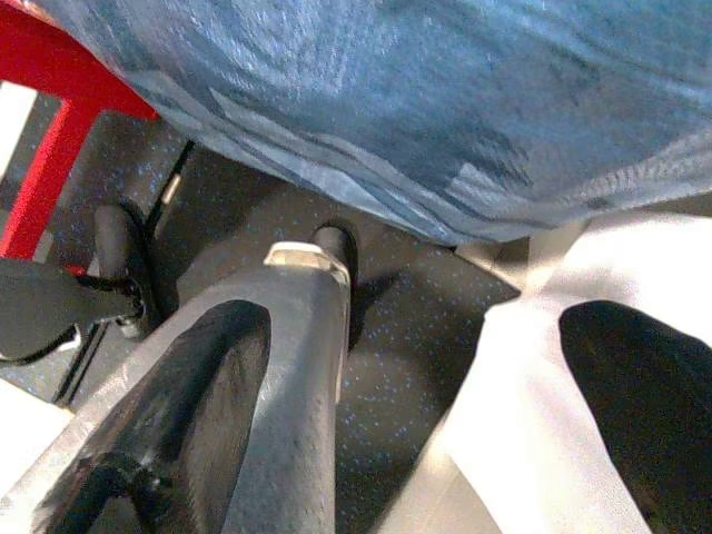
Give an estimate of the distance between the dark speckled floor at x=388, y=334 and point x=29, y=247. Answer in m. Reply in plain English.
Approximately 0.435 meters.
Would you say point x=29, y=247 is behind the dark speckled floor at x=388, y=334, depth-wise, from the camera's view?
nope
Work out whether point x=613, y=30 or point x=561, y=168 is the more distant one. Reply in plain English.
Point x=561, y=168, I'd say.
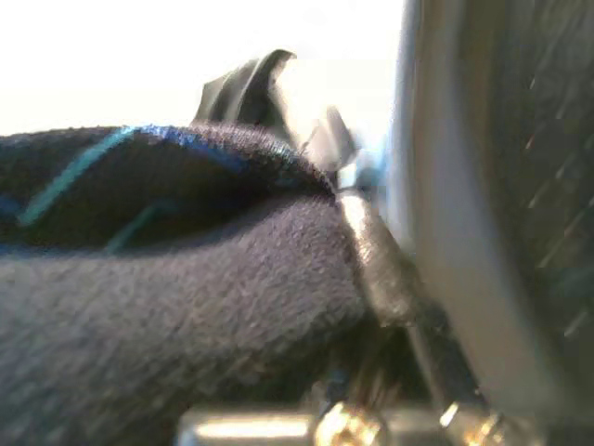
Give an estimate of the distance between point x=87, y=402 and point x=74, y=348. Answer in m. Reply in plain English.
Approximately 0.030 meters.
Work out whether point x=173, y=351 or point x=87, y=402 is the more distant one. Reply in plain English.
Point x=173, y=351, I'd say.
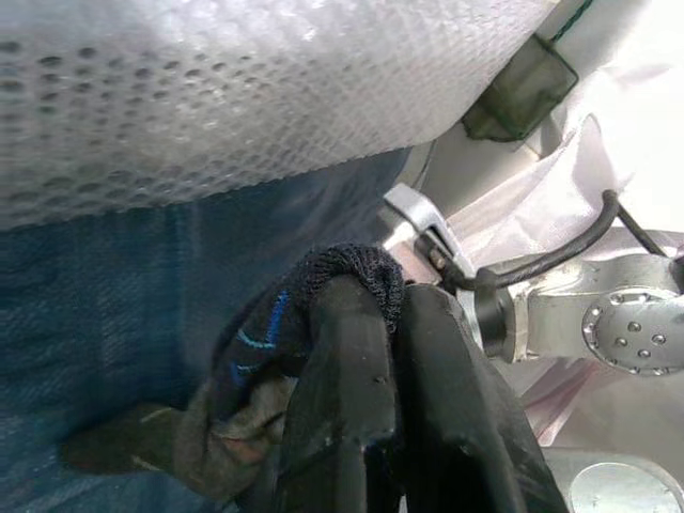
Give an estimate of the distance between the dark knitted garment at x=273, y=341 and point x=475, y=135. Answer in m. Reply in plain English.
Approximately 0.524 meters.
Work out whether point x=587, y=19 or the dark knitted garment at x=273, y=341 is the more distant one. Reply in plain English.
Point x=587, y=19, I'd say.
